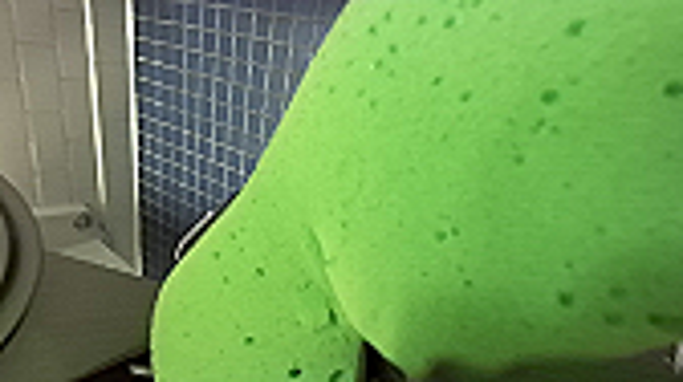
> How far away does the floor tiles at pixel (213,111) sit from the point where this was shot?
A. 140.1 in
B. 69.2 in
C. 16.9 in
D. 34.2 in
D
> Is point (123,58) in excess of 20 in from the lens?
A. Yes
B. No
A
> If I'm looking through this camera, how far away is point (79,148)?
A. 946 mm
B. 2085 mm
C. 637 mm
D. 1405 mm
A
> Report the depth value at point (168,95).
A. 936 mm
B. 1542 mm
A
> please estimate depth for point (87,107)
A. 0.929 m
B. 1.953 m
A
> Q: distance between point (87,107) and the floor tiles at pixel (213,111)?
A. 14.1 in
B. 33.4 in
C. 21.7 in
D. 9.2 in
A
